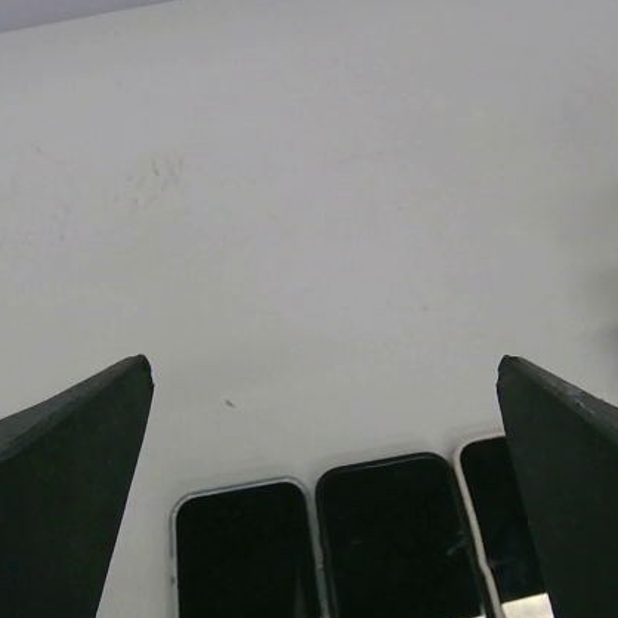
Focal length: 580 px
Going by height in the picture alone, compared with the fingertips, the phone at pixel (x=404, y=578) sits lower.
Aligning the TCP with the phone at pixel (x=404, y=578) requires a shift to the right.
